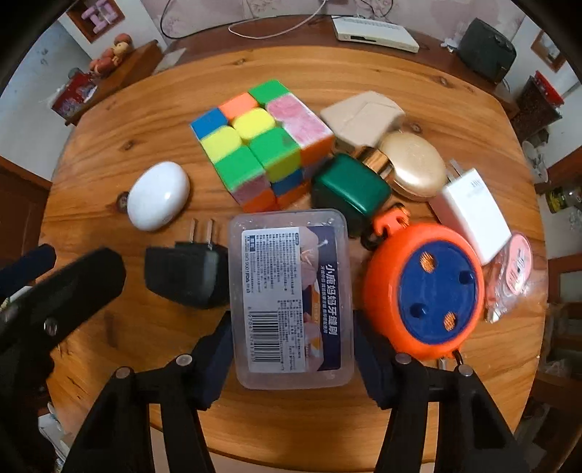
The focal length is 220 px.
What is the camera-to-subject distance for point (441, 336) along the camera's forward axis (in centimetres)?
9.0

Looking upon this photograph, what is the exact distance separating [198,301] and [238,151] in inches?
3.12

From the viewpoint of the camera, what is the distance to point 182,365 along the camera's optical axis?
0.225ft

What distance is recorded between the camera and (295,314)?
0.093 metres

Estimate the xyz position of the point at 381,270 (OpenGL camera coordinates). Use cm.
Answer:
(4.2, -0.6, -10.2)

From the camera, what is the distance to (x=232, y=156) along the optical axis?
8.9cm

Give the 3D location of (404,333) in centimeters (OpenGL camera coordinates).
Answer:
(5.2, -3.6, -9.3)

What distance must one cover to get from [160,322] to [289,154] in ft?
0.450

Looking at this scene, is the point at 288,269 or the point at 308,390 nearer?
the point at 288,269

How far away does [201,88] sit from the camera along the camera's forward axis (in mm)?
163

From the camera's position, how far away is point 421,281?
9.5cm

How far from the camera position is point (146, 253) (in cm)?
11.8

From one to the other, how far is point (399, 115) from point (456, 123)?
0.292 ft

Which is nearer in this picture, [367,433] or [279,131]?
[279,131]

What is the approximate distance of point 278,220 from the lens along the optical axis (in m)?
0.100

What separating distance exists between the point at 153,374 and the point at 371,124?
0.171 m

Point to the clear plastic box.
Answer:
(291,290)
